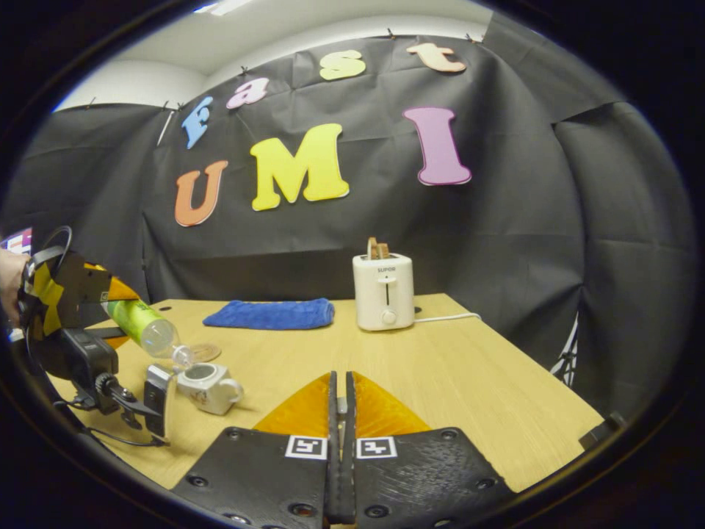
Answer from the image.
<question>What depth does the camera see the spot at pixel (362, 225) at?
A: 675 mm
B: 1124 mm</question>
<answer>A</answer>
<question>depth of the spot at pixel (245, 355)
A: 246 mm
B: 372 mm</question>
<answer>B</answer>
<question>Using depth, how far is the spot at pixel (362, 225) from the spot at pixel (380, 129)?
A: 42 mm
B: 179 mm
C: 368 mm
D: 87 mm</question>
<answer>C</answer>
<question>distance from camera to the spot at pixel (364, 314)?
A: 478 mm
B: 747 mm</question>
<answer>A</answer>
<question>How far into the scene is the spot at pixel (381, 198), counting from the camera?
A: 1266 mm
B: 646 mm</question>
<answer>B</answer>
<question>please estimate depth for the spot at pixel (450, 195)
A: 253 mm
B: 387 mm
C: 591 mm
D: 166 mm</question>
<answer>C</answer>
